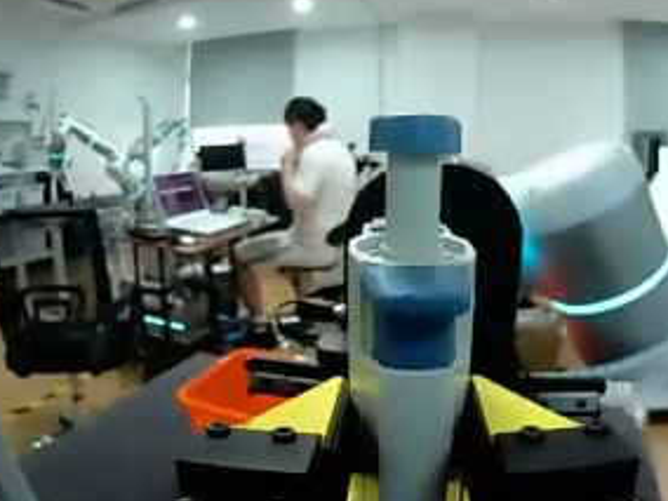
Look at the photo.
the surface at <168, 398> vs the surface at <165, 304> nearer: The surface at <168, 398>.
sensor-to-surface at <438, 429> distance: 0.096 m.
measured distance the surface at <165, 304> to the surface at <27, 41>: 3.839 m.
